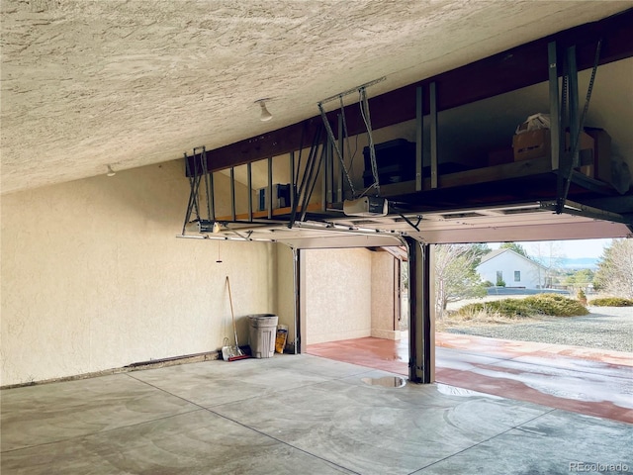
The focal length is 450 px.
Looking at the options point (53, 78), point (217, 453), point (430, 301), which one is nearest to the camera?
point (53, 78)

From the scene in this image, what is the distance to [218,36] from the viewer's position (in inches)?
59.9

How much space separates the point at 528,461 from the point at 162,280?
5.79 metres

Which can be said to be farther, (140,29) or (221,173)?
(221,173)

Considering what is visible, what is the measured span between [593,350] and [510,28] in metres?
8.48

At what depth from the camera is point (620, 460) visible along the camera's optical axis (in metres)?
3.71

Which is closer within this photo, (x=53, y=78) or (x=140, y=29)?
(x=140, y=29)

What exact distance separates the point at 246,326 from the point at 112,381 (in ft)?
8.76

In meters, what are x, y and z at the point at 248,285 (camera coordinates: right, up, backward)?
(-1.29, -0.92, -8.51)

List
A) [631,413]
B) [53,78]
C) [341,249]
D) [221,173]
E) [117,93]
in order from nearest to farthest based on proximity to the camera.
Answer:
[53,78] < [117,93] < [631,413] < [221,173] < [341,249]

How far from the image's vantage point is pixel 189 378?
21.4 feet

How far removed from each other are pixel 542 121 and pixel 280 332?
651 centimetres

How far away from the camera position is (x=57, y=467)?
11.8 ft

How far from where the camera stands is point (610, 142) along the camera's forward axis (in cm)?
345

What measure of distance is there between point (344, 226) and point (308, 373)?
8.31 ft

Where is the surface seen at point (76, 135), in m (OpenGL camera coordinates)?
(-1.49, 0.63, -2.76)

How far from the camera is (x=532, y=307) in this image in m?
13.4

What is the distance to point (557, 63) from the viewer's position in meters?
2.96

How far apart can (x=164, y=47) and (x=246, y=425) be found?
13.1ft

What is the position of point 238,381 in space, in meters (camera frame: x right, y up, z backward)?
(-1.11, -2.06, -6.36)

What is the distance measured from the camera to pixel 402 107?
163 inches

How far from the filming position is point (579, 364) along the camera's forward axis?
7.52m

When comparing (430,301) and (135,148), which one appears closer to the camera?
(135,148)
